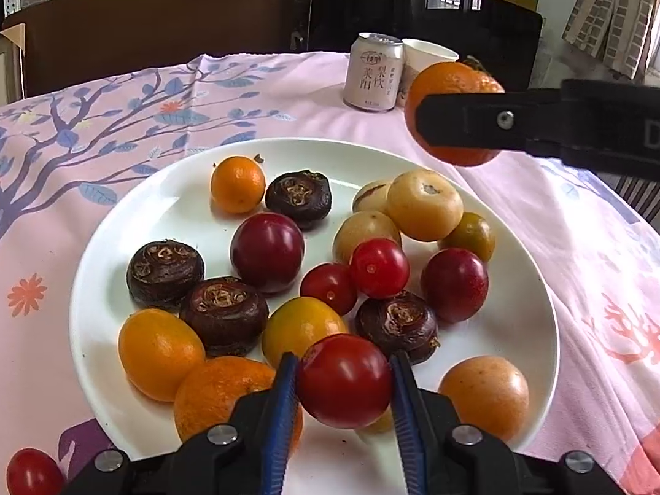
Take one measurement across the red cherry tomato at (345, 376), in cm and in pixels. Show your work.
Actual size ≈ 3.0 cm
Endpoints: (345, 333), (345, 428)
Size in pixels = 428 - 333 = 95 px
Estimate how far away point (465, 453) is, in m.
0.071
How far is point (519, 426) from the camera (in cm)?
14.0
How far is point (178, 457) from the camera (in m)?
0.068
